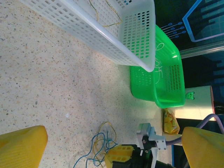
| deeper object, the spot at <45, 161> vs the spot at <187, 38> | spot at <187, 38> |
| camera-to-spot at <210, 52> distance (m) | 0.752 |
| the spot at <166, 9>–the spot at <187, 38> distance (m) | 0.255 |
